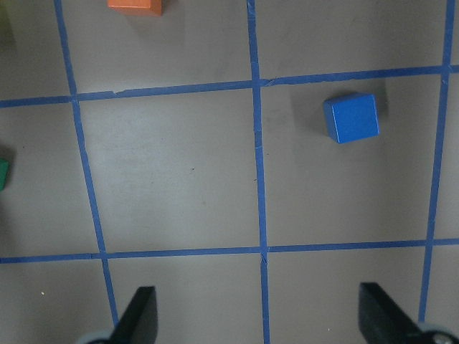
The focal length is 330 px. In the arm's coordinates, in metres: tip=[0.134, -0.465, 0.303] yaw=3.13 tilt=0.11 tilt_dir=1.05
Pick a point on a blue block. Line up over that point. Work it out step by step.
Blue block: at (351, 115)
Going straight down, the gripper lands at: (253, 169)
Error right in the picture ≈ 0.115 m
Error up in the picture ≈ 0.074 m
Picture right, in the arm's axes = (cos(yaw), sin(yaw)) = (cos(3.13), sin(3.13)) = (-1.000, 0.012)
Picture up, in the arm's axes = (-sin(yaw), cos(yaw)) = (-0.012, -1.000)
Move = error right * picture right + error up * picture up = 0.115 * (-1.000, 0.012) + 0.074 * (-0.012, -1.000) = (-0.116, -0.073) m
New position = tip + move = (0.134, -0.465) + (-0.116, -0.073) = (0.018, -0.538) m
Length of the move = sqrt((-0.116)^2 + (-0.073)^2) = 0.137 m
Lined up to begin with (within 0.02 m)? 0.137 >= 0.02, so no
